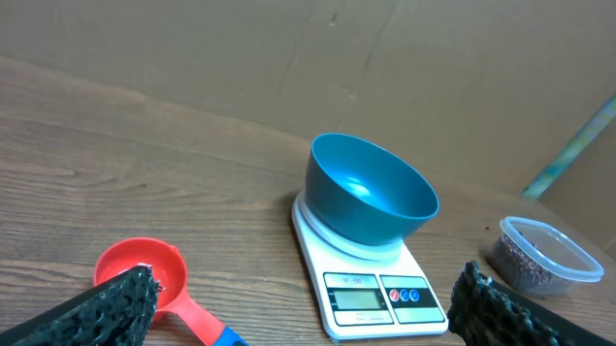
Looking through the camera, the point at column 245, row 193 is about 421 millimetres away.
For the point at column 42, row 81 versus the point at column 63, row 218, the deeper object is the point at column 42, row 81.
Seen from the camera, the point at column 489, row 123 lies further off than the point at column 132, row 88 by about 247 millimetres.
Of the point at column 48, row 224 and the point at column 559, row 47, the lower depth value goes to the point at column 48, row 224.
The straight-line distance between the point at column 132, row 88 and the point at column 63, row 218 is 320 millimetres.
